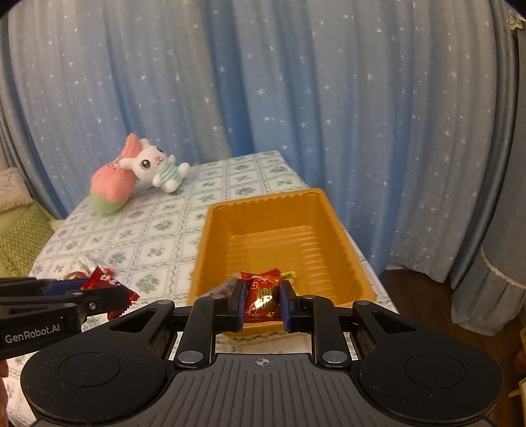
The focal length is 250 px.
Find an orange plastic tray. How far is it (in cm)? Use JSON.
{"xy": [295, 230], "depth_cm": 46.2}
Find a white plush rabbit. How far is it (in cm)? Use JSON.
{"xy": [152, 165], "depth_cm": 62.4}
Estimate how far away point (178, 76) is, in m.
0.752
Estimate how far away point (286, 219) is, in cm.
46.3
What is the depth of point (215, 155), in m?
0.845
